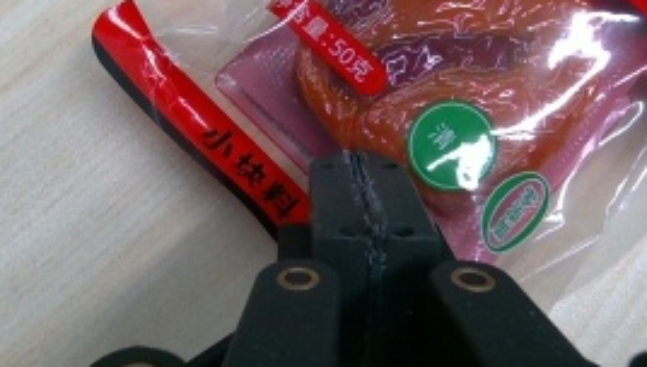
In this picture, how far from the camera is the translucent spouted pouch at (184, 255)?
I can't see the translucent spouted pouch here.
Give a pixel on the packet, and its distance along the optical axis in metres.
(447, 76), 0.108 m
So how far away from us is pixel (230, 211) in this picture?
roughly 0.118 m
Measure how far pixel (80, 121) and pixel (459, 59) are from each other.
roughly 0.085 m
